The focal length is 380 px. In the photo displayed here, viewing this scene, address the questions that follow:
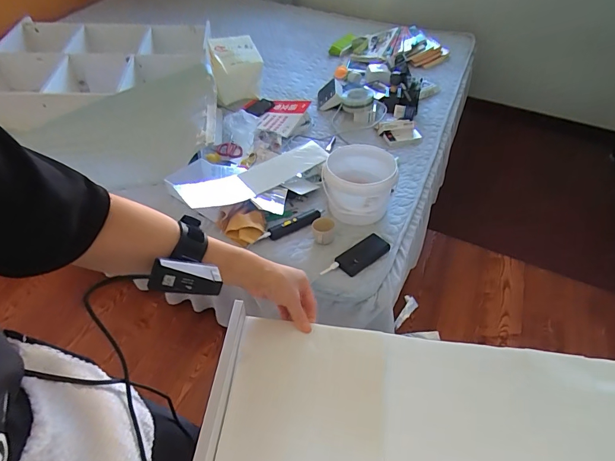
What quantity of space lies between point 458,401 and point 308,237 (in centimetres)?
62.0

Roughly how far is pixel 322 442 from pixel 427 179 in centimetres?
93.7

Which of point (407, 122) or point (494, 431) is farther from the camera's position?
point (407, 122)

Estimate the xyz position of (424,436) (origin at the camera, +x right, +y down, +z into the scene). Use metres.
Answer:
(0.147, 0.257, 0.480)

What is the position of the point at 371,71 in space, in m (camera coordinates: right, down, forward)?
(0.284, -0.699, 1.692)

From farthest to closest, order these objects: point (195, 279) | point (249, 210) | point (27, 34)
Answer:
1. point (27, 34)
2. point (249, 210)
3. point (195, 279)

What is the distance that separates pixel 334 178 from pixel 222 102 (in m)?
0.77

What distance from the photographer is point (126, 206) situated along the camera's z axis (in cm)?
38.6

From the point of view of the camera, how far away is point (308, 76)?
1723 millimetres

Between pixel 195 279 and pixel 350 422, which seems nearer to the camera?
pixel 195 279

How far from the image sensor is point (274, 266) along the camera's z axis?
0.50m

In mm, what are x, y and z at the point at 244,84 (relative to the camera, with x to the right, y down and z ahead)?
(-240, -560, 1470)

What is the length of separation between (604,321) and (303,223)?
1.19m

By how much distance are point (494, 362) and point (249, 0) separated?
2.42 meters

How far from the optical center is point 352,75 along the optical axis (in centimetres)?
170.0

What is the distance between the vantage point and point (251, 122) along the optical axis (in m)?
1.30

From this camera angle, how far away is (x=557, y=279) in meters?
1.48

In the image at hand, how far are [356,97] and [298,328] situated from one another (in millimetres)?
1168

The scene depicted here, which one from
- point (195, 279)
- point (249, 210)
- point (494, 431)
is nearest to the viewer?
point (195, 279)

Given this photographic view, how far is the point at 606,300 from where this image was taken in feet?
4.77

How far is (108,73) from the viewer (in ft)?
4.81

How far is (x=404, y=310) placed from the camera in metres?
1.40
